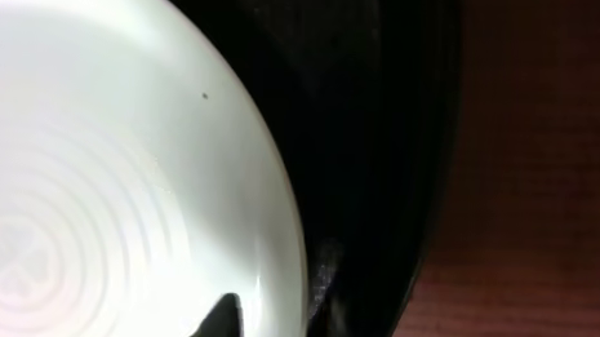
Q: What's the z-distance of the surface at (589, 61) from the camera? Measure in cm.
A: 12 centimetres
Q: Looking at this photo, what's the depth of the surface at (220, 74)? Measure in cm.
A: 12 centimetres
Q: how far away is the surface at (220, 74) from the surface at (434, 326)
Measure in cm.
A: 10 centimetres
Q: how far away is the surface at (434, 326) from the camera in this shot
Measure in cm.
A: 13 centimetres
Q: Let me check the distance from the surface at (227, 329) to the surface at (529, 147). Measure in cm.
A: 10 centimetres
